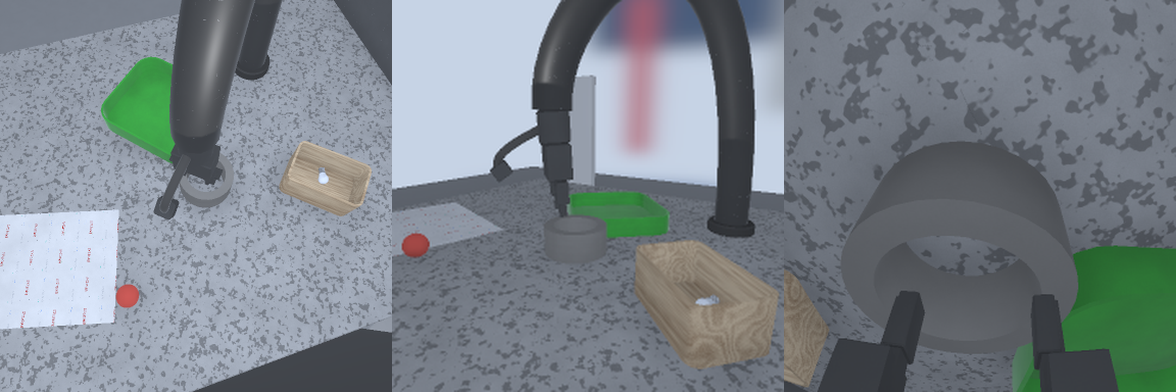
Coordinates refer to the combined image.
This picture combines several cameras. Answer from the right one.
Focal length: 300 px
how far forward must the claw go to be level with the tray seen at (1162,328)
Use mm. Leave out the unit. 76
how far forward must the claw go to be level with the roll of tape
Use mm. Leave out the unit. 18
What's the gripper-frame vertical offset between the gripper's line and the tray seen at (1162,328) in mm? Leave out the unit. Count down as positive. 137
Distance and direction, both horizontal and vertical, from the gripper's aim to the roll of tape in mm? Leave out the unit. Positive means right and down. (-2, -28)
